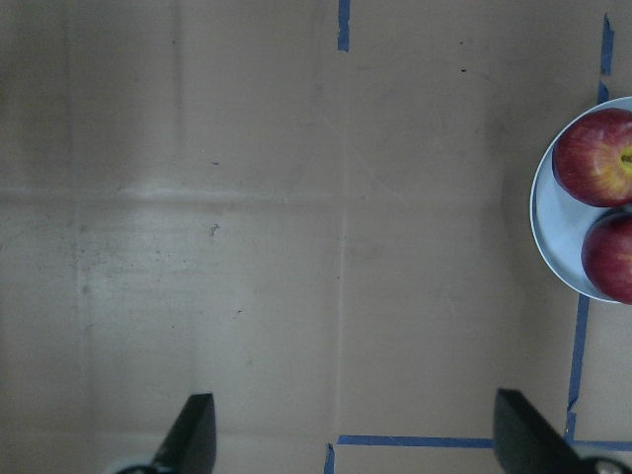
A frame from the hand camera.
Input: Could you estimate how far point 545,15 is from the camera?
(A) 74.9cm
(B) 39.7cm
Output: B
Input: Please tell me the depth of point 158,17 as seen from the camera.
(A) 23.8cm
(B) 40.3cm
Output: B
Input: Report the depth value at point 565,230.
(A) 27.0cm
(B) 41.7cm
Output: B
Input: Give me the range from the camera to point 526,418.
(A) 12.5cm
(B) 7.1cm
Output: A
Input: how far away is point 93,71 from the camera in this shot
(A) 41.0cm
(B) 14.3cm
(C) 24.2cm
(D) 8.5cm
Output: A
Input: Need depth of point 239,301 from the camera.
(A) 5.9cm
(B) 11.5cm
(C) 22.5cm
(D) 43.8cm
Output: D
